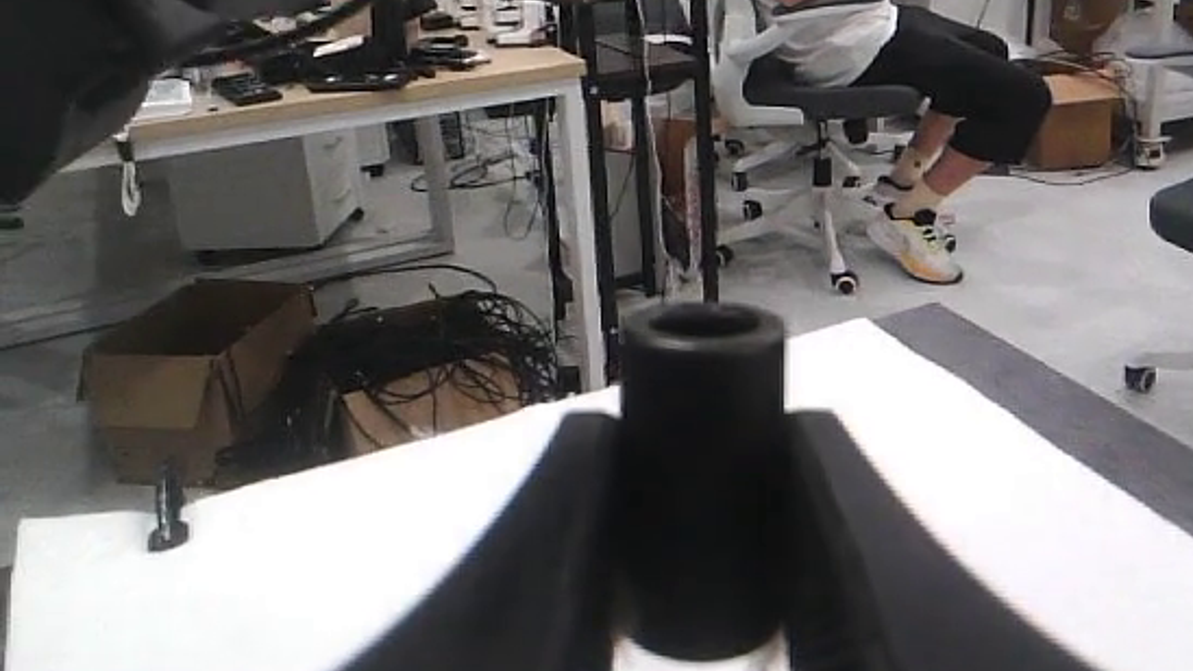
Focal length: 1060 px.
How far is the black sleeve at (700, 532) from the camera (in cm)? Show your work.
Actual span ≈ 3.6 cm
Edge pixels: (700, 303), (700, 661)
Span in pixels = 661 - 303 = 358 px
Depth = focal length · actual span / span in pixels = 1060 · 3.6 / 358 = 10.7 cm
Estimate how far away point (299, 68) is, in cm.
182.0
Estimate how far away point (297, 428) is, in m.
2.075
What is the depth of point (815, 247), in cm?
306.1
